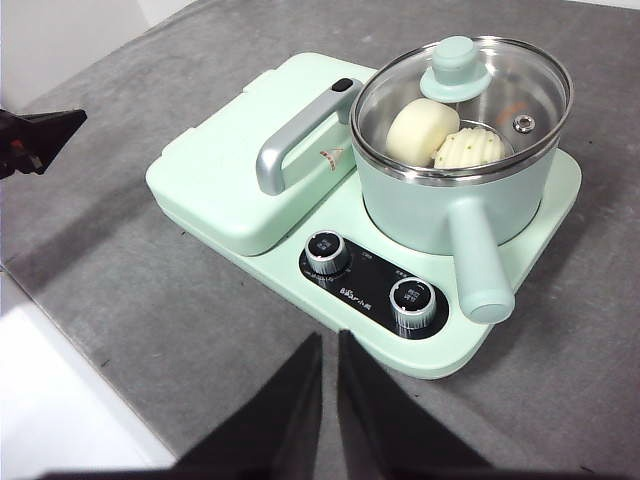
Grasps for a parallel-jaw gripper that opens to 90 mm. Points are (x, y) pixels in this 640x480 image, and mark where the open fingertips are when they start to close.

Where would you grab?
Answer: [[299, 234], [360, 278]]

